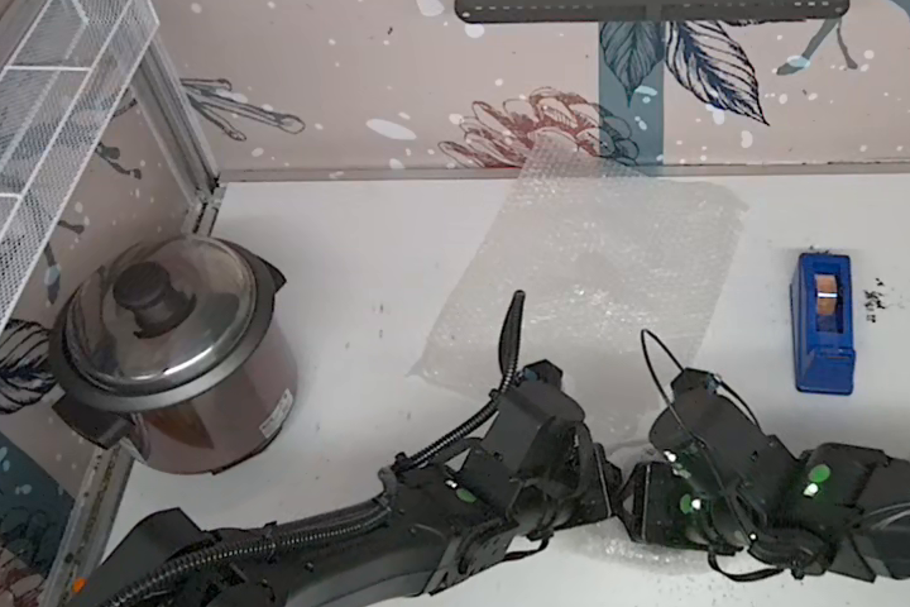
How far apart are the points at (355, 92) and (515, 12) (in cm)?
33.9
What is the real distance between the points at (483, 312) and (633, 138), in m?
0.33
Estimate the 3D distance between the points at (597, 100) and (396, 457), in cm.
63.9
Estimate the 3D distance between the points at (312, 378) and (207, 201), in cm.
37.1
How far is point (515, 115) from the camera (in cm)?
122.7
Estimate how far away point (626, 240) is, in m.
1.16
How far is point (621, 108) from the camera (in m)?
1.21
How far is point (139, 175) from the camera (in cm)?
115.1
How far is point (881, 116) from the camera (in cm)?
122.6
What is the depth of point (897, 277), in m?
1.13
